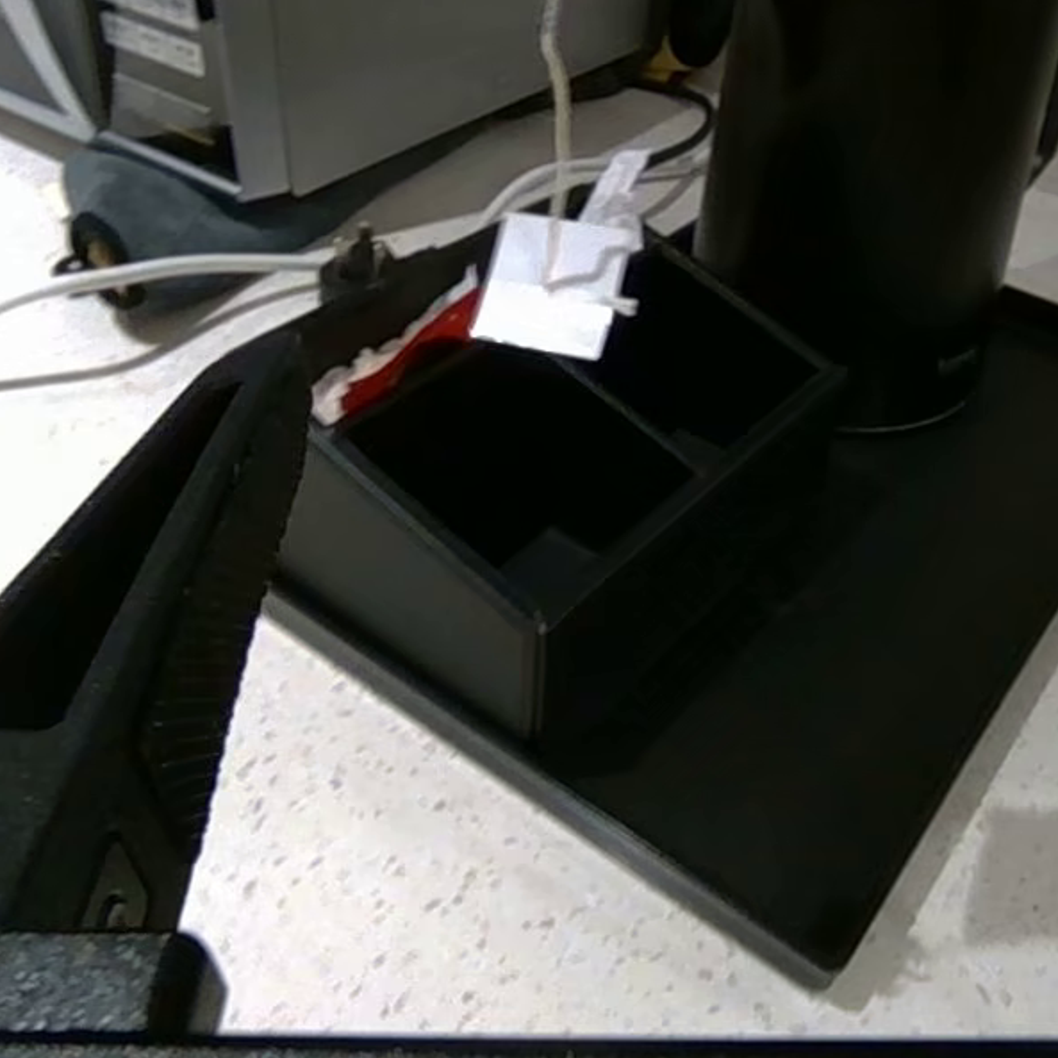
Q: Guess how far the white tag at (550, 311) is from the lens.
1. 36 centimetres
2. 64 centimetres
A: 1
Q: Is the white tag at (550, 311) more than 8.1 centimetres wide, edge to edge?
1. No
2. Yes
A: 1
Q: closest to cam between the black tray at (764, 775) and the kettle?
1. the kettle
2. the black tray
A: 2
